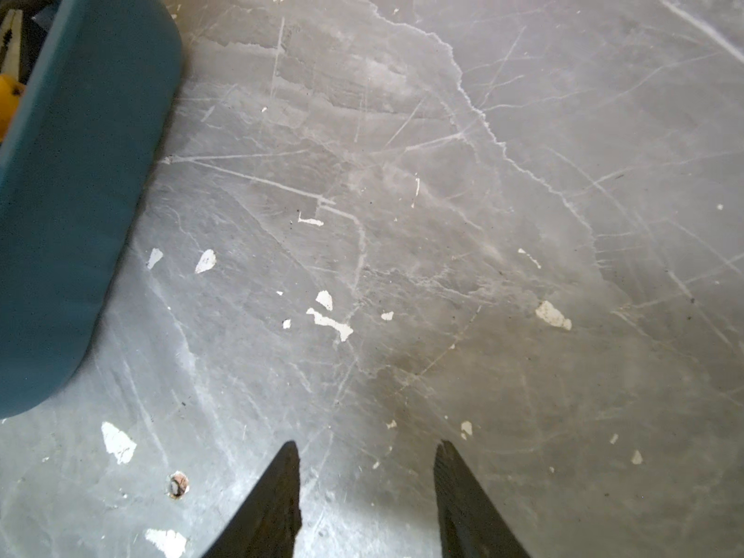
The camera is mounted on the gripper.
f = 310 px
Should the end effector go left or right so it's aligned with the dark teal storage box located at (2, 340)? Left.
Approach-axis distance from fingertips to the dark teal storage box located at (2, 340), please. Approx. 2.9 cm.
